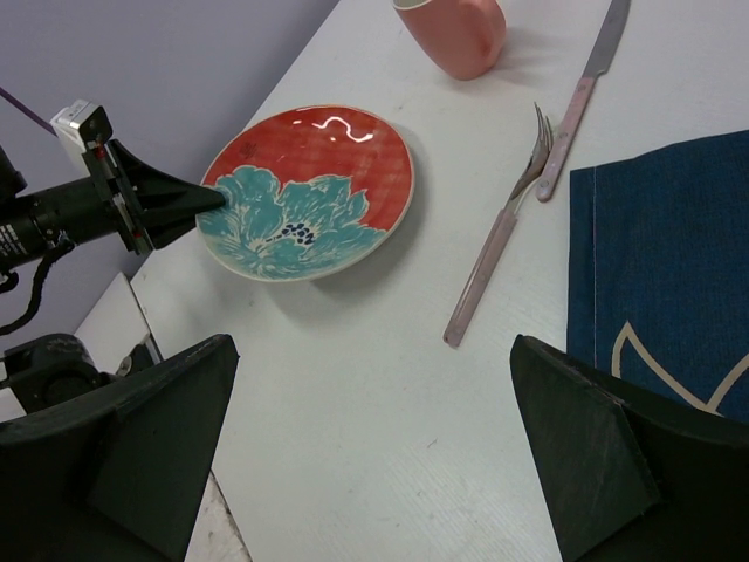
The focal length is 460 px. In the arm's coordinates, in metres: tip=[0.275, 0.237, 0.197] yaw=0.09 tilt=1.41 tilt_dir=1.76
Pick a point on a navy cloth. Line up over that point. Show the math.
Navy cloth: pixel (659, 319)
Going straight down, the gripper lands at: (541, 442)
Gap right in the image ≈ 0.084 m
Gap up in the image ≈ 0.063 m
Image right, in the arm's axes = (cos(yaw), sin(yaw)) = (cos(0.09), sin(0.09)) = (0.996, 0.090)
Image up, in the arm's axes = (-sin(yaw), cos(yaw)) = (-0.090, 0.996)
Move = gap right × image right + gap up × image up = 0.084 × (0.996, 0.090) + 0.063 × (-0.090, 0.996) = (0.078, 0.070) m
Goal = tip + move = (0.275, 0.237) + (0.078, 0.070) = (0.353, 0.307) m
Distance to move = √(0.078² + 0.070²) = 0.105 m
Already lined up (within 0.02 m)? 0.105 ≥ 0.02, so no
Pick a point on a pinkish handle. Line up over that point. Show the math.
Pinkish handle: pixel (552, 170)
Going straight down, the gripper lands at: (541, 442)
Gap right in the image ≈ 0.048 m
Gap up in the image ≈ 0.200 m
Image right, in the arm's axes = (cos(yaw), sin(yaw)) = (cos(0.09), sin(0.09)) = (0.996, 0.090)
Image up, in the arm's axes = (-sin(yaw), cos(yaw)) = (-0.090, 0.996)
Move = gap right × image right + gap up × image up = 0.048 × (0.996, 0.090) + 0.200 × (-0.090, 0.996) = (0.030, 0.204) m
Goal = tip + move = (0.275, 0.237) + (0.030, 0.204) = (0.305, 0.441) m
Distance to move = √(0.030² + 0.204²) = 0.206 m
Already lined up (within 0.02 m)? 0.206 ≥ 0.02, so no
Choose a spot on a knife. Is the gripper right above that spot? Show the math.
Knife: pixel (604, 49)
Going straight down, the gripper lands at: (541, 442)
Gap right in the image ≈ 0.112 m
Gap up in the image ≈ 0.304 m
Image right, in the arm's axes = (cos(yaw), sin(yaw)) = (cos(0.09), sin(0.09)) = (0.996, 0.090)
Image up, in the arm's axes = (-sin(yaw), cos(yaw)) = (-0.090, 0.996)
Move = gap right × image right + gap up × image up = 0.112 × (0.996, 0.090) + 0.304 × (-0.090, 0.996) = (0.084, 0.313) m
Goal = tip + move = (0.275, 0.237) + (0.084, 0.313) = (0.359, 0.550) m
Distance to move = √(0.084² + 0.313²) = 0.324 m
Lined up (within 0.02 m)? 0.324 ≥ 0.02, so no
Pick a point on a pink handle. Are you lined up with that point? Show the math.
Pink handle: pixel (495, 22)
Going straight down, the gripper lands at: (541, 442)
Gap right in the image ≈ 0.040 m, ignoring height (the point only appears left of the landing spot because of the viewpoint)
Gap up in the image ≈ 0.343 m
Image right, in the arm's axes = (cos(yaw), sin(yaw)) = (cos(0.09), sin(0.09)) = (0.996, 0.090)
Image up, in the arm's axes = (-sin(yaw), cos(yaw)) = (-0.090, 0.996)
Move = gap right × image right + gap up × image up = 0.040 × (0.996, 0.090) + 0.343 × (-0.090, 0.996) = (0.009, 0.345) m
Goal = tip + move = (0.275, 0.237) + (0.009, 0.345) = (0.284, 0.582) m
Distance to move = √(0.009² + 0.345²) = 0.345 m
Lined up (within 0.02 m)? 0.345 ≥ 0.02, so no
